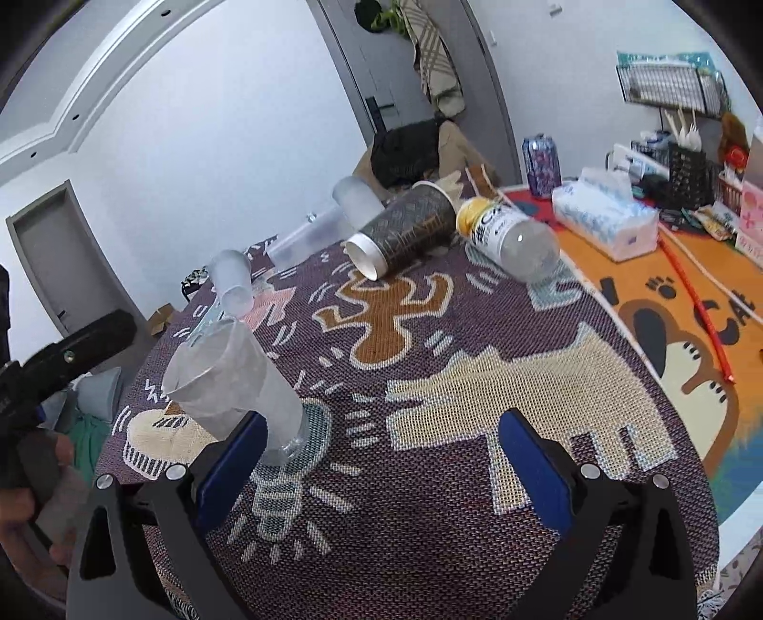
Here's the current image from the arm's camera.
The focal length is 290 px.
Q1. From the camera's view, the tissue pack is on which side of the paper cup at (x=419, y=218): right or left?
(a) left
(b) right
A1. (b) right

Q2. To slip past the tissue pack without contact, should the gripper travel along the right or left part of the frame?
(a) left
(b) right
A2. (a) left

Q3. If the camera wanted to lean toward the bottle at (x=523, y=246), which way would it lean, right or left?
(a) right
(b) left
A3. (a) right

